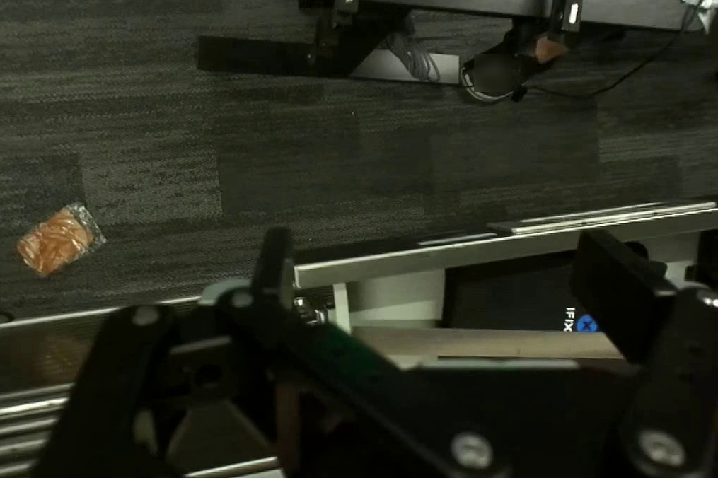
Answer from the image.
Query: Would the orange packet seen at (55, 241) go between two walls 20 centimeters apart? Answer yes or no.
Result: yes
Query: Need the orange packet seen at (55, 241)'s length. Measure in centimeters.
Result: 19 centimeters
